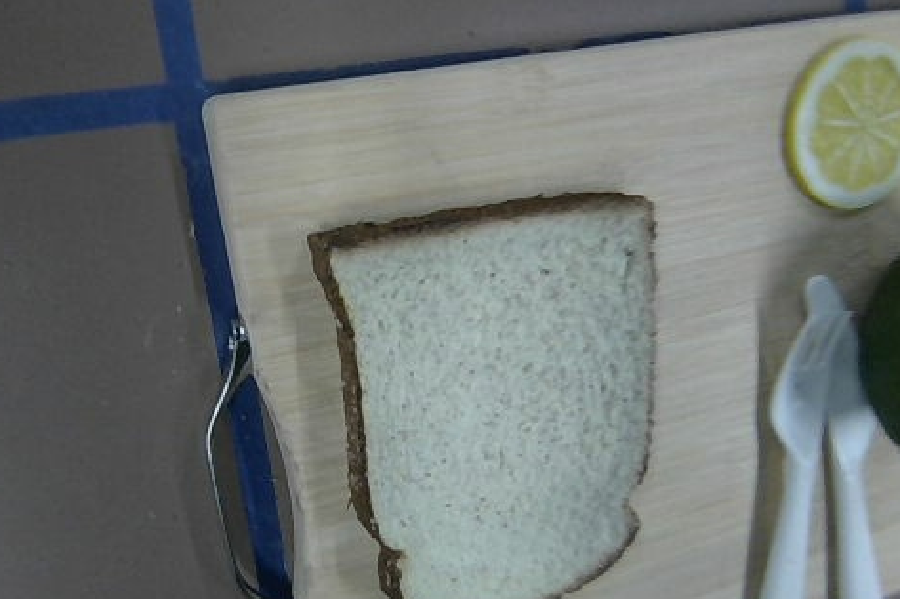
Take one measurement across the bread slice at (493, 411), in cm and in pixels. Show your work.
Real size ≈ 9.9 cm
Edges: (347, 435), (650, 387)
Size in the image = sqrt((650 - 347)^2 + (435 - 387)^2) = 307 px
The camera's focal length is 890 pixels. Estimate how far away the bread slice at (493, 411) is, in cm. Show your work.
Distance = focal length * real size / size in the image = 890 * 9.9 / 307 = 28.7 cm
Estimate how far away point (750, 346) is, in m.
0.319
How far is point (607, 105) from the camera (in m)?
0.277
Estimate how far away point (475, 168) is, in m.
0.267
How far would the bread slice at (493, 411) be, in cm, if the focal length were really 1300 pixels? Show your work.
Distance = focal length * real size / size in the image = 1300 * 9.9 / 307 = 41.9 cm
